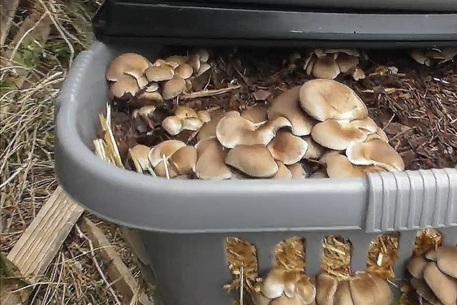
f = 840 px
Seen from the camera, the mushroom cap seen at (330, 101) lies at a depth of 923mm.
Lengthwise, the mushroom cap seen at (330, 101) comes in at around 78mm.
